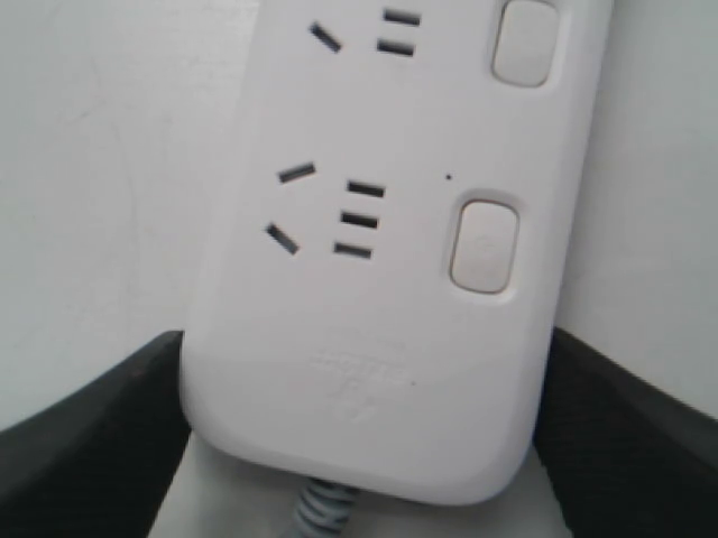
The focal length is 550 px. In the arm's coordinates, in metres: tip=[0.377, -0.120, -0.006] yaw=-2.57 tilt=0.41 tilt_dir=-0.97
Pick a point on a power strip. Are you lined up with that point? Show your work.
Power strip: pixel (370, 336)
Spot straight below the gripper: (364, 391)
Gap right in the picture ≈ 0.001 m
Gap up in the picture ≈ 0.012 m
Picture right, in the arm's axes = (cos(yaw), sin(yaw)) = (cos(-2.57), sin(-2.57)) = (-0.841, -0.541)
Picture up, in the arm's axes = (-sin(yaw), cos(yaw)) = (0.541, -0.841)
Move = gap right × picture right + gap up × picture up = 0.001 × (-0.841, -0.541) + 0.012 × (0.541, -0.841) = (0.006, -0.011) m
Target = tip + move = (0.377, -0.120) + (0.006, -0.011) = (0.383, -0.131) m
Length of the move = √(0.006² + (-0.011)²) = 0.013 m
Lined up (within 0.02 m)? 0.013 < 0.02, so yes
